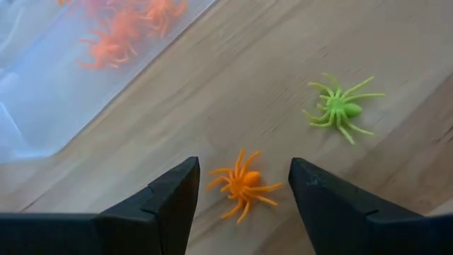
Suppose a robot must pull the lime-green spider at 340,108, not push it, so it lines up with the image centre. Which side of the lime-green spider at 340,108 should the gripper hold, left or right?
left
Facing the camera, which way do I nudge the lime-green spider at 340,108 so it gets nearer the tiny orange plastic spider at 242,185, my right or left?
right
